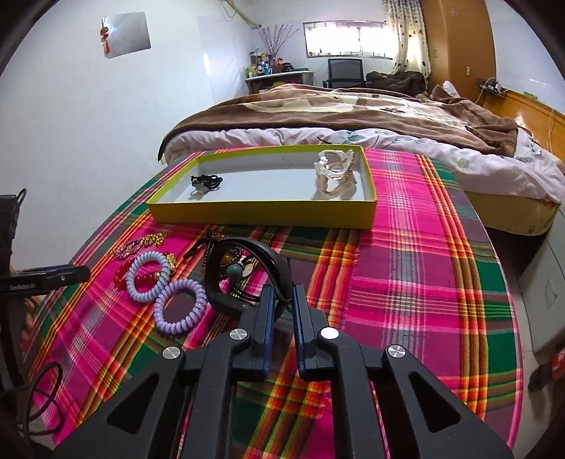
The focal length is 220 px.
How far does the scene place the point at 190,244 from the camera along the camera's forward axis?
0.227 m

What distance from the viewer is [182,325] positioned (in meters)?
0.145

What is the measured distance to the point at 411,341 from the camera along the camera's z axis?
0.387 ft

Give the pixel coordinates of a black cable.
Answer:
(46, 399)

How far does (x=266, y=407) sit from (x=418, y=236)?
0.657 feet

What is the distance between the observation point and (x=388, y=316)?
0.448ft

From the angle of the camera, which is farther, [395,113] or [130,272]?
[395,113]

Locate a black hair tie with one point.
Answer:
[207,182]

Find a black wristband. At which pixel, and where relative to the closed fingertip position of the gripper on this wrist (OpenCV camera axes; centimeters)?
[253, 272], offset (-2.6, -0.5, 5.8)

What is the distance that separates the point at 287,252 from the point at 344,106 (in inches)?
39.59

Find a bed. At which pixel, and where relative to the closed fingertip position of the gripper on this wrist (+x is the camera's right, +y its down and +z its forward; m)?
(353, 113), offset (0.301, -0.549, 0.633)

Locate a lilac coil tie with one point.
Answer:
[180, 305]

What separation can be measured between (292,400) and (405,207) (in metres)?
0.228

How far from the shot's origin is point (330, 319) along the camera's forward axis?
144 mm

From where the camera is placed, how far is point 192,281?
177 mm

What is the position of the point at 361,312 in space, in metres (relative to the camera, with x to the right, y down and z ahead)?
(0.058, 0.055, 0.144)

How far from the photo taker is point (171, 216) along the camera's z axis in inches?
9.97

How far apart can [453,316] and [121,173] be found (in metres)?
1.633

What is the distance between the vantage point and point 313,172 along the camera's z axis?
0.301 meters

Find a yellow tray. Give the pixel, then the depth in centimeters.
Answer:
(261, 214), 21.7 centimeters

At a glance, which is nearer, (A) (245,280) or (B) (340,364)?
(B) (340,364)

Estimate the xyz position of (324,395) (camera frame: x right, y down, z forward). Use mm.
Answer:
(26, 96, 104)

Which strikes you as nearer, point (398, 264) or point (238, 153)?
point (398, 264)
